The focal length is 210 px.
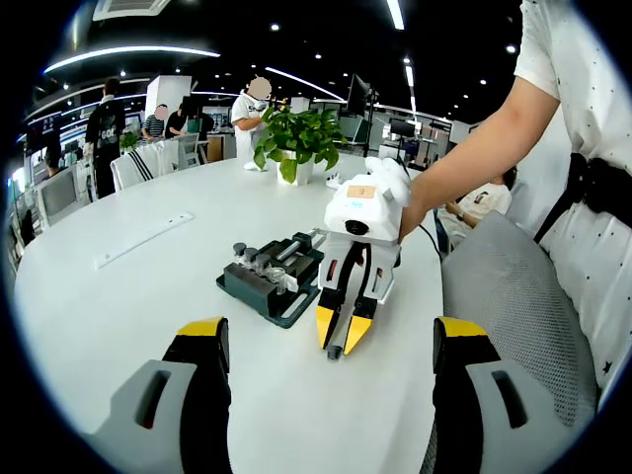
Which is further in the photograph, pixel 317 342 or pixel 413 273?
pixel 413 273

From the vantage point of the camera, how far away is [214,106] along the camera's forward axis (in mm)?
4451

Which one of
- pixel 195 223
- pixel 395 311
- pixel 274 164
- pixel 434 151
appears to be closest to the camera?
pixel 395 311

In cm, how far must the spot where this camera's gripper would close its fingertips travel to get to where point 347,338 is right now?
10.5

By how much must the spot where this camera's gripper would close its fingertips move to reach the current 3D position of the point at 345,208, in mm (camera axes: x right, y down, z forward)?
(14, -80, 70)

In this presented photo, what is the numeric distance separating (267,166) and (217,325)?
3.514ft

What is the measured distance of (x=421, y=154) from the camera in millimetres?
3900

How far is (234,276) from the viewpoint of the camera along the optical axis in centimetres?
24.7

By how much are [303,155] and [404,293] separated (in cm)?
55.7

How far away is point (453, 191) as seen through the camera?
0.830 ft

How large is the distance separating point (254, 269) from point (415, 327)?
9.31 inches

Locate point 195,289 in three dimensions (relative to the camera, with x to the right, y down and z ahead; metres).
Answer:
(-0.196, 0.086, 0.261)

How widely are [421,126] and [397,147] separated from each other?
3.882 ft

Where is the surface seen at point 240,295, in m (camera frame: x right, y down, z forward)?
(-0.114, 0.085, 0.255)

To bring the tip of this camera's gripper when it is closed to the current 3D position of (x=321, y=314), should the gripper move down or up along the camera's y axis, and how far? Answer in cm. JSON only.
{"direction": "down", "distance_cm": 3.3}

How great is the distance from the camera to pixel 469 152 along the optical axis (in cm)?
22.4

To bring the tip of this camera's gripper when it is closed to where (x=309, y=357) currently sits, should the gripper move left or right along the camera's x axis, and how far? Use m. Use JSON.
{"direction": "left", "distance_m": 0.021}

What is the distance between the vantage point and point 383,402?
0.16 meters

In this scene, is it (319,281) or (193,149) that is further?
(193,149)

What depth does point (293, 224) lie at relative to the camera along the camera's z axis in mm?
486

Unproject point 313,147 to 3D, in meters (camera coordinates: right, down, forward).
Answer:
(-0.041, -0.292, 0.676)

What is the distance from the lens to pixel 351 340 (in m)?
0.20

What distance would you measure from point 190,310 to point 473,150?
44.8cm

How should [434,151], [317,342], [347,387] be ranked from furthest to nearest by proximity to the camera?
[434,151] → [317,342] → [347,387]

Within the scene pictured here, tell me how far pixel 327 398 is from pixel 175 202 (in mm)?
650

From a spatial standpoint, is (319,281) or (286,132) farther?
(286,132)

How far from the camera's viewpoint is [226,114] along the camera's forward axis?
4.82 metres
